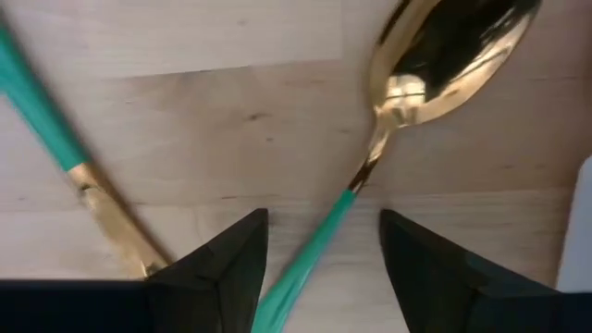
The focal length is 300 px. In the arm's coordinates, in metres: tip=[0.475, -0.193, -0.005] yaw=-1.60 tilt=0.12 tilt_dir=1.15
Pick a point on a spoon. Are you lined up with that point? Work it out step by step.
Spoon: pixel (449, 40)
Where the gripper would land: (326, 219)
Offset right in the picture: about 0.031 m
Offset up in the picture: about 0.060 m
Picture right, in the arm's axes = (cos(yaw), sin(yaw)) = (cos(-1.60), sin(-1.60)) = (-0.029, -1.000)
Picture up, in the arm's axes = (-sin(yaw), cos(yaw)) = (1.000, -0.029)
Move = offset right * picture right + offset up * picture up = 0.031 * (-0.029, -1.000) + 0.060 * (1.000, -0.029) = (0.059, -0.033) m
New position = tip + move = (0.475, -0.193) + (0.059, -0.033) = (0.534, -0.226) m
Length of the move = sqrt(0.059^2 + (-0.033)^2) = 0.068 m
Lined up (within 0.02 m)? 0.068 >= 0.02, so no
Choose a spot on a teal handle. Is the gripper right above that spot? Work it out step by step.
Teal handle: pixel (21, 86)
Where the gripper would land: (326, 219)
Offset right in the picture: about -0.097 m
Offset up in the picture: about 0.047 m
Picture right, in the arm's axes = (cos(yaw), sin(yaw)) = (cos(-1.60), sin(-1.60)) = (-0.029, -1.000)
Picture up, in the arm's axes = (-sin(yaw), cos(yaw)) = (1.000, -0.029)
Move = offset right * picture right + offset up * picture up = -0.097 * (-0.029, -1.000) + 0.047 * (1.000, -0.029) = (0.050, 0.096) m
New position = tip + move = (0.475, -0.193) + (0.050, 0.096) = (0.525, -0.097) m
Length of the move = sqrt(0.050^2 + 0.096^2) = 0.108 m
Lined up (within 0.02 m)? 0.108 >= 0.02, so no
